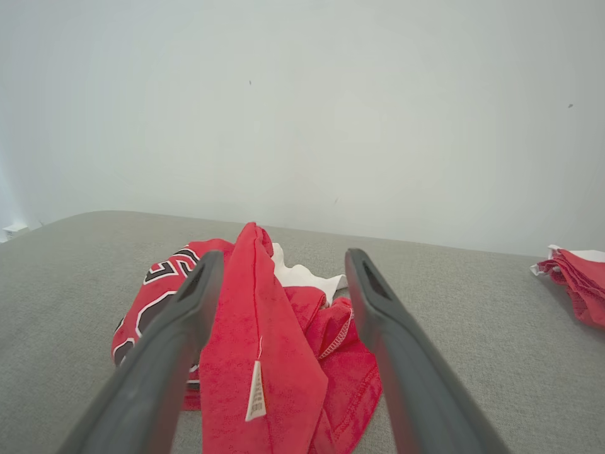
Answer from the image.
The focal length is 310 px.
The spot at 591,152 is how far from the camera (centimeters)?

Close to 52.0 centimeters.

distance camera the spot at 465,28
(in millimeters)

I'd say 524 millimeters.

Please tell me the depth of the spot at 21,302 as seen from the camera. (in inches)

Its depth is about 13.2 inches.

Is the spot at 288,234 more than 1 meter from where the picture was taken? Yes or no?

No

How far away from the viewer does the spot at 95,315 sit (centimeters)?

Somewhere near 31.2 centimeters.

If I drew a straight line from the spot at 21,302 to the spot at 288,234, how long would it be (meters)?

Just about 0.357 meters.

